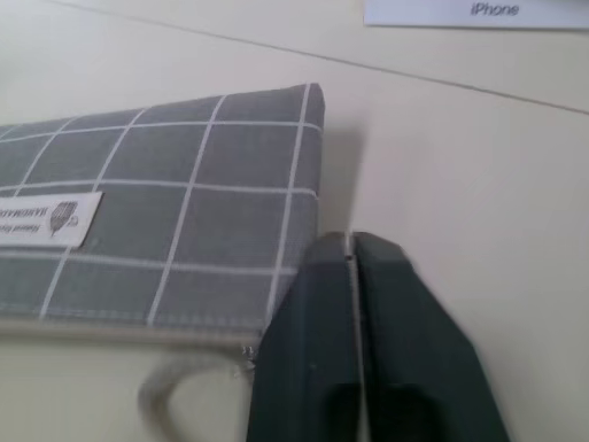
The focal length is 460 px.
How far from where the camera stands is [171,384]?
13.9 cm

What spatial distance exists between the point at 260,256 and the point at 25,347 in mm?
88

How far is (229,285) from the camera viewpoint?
0.14 metres

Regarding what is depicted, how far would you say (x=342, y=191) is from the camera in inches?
7.64

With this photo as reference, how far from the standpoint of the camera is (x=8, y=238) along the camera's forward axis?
174 mm

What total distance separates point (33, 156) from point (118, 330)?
0.11 metres

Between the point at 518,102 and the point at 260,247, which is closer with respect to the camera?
the point at 260,247

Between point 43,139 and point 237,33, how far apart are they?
7.00 inches

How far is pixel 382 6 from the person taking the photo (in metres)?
0.32

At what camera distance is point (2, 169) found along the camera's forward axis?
206 millimetres

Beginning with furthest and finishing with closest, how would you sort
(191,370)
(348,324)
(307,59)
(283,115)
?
(307,59)
(283,115)
(191,370)
(348,324)

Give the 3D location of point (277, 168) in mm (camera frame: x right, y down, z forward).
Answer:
(-7, -21, 176)

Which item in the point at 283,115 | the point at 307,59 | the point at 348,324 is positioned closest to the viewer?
the point at 348,324

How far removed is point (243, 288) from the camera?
144 millimetres

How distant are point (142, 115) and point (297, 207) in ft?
0.33

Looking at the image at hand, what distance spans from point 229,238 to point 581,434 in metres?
0.12

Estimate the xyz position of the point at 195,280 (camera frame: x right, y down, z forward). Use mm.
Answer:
(-32, 19, 148)

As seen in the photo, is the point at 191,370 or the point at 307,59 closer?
the point at 191,370

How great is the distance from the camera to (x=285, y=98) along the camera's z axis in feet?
0.68

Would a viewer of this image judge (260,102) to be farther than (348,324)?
Yes

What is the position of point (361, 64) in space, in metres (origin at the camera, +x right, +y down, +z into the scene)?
(0.043, -0.100, 0.288)

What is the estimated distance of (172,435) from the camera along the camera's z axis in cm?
12.9
